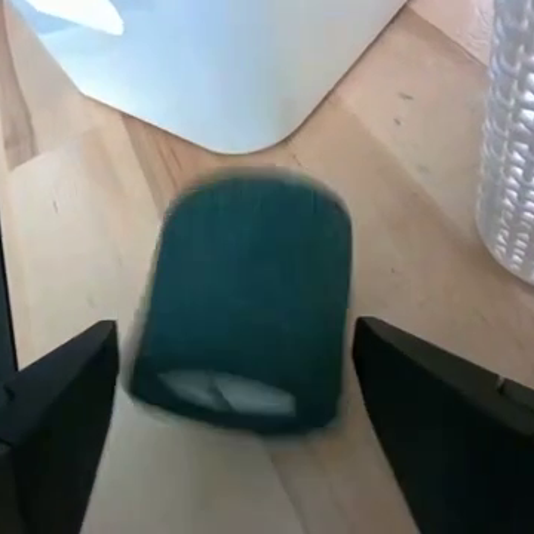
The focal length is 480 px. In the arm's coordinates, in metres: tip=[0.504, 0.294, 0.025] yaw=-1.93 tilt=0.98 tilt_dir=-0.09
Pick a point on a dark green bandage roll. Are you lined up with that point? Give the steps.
Dark green bandage roll: at (241, 303)
Spot straight below the gripper: (245, 347)
Gap right in the image ≈ 0.003 m
Gap up in the image ≈ 0.006 m
Image right, in the arm's axes = (cos(yaw), sin(yaw)) = (cos(-1.93), sin(-1.93)) = (-0.352, -0.936)
Image up, in the arm's axes = (-sin(yaw), cos(yaw)) = (0.936, -0.352)
Move = gap right × image right + gap up × image up = 0.003 × (-0.352, -0.936) + 0.006 × (0.936, -0.352) = (0.005, -0.005) m
New position = tip + move = (0.504, 0.294) + (0.005, -0.005) = (0.509, 0.289) m
Distance to move = √(0.005² + (-0.005)²) = 0.007 m
Lined up (within 0.02 m)? 0.007 < 0.02, so yes
